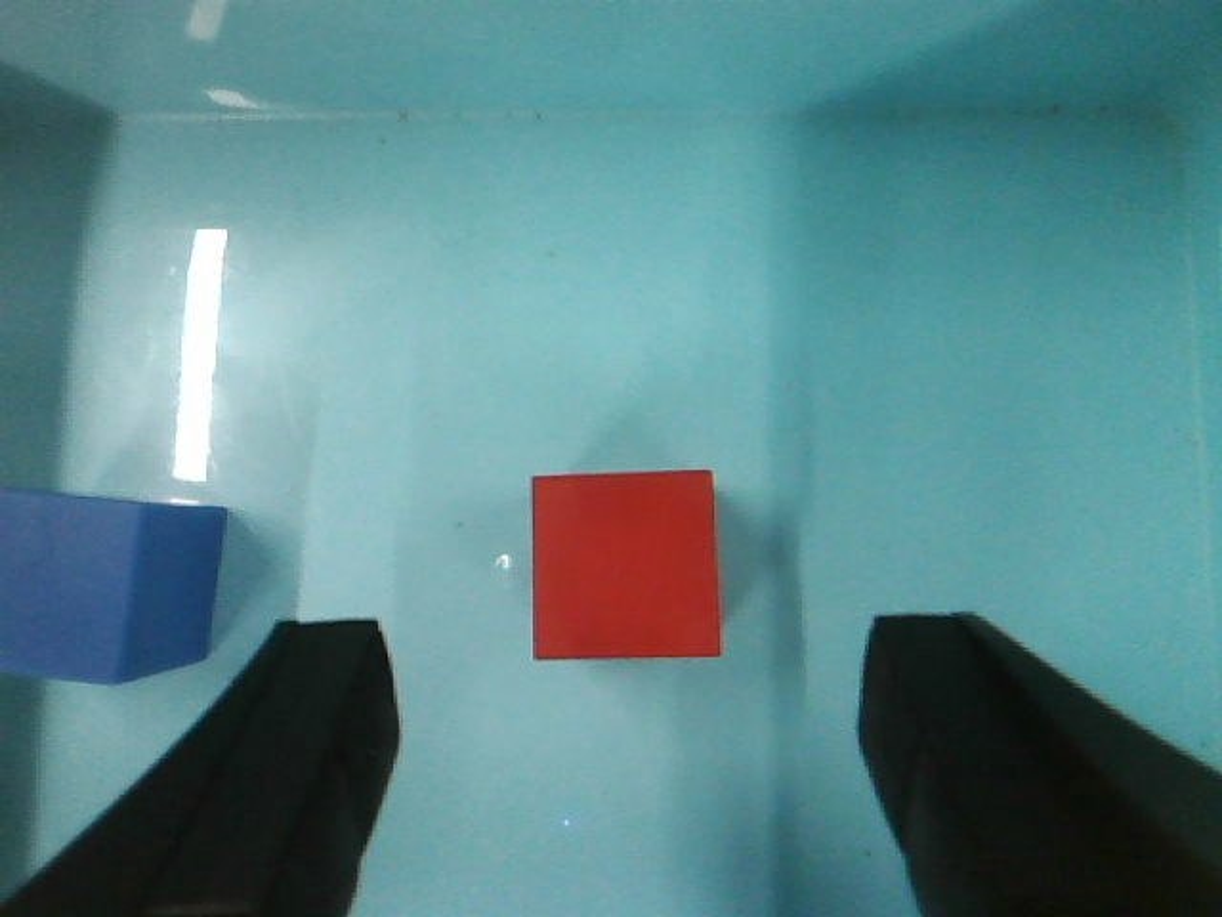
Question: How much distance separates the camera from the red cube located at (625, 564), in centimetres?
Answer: 18 centimetres.

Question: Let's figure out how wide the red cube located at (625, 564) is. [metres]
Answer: 0.03 metres.

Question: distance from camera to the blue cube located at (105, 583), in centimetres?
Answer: 18 centimetres.

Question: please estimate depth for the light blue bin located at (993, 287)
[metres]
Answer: 0.22 metres.

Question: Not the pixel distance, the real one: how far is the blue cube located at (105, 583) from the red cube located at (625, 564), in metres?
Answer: 0.10 metres.

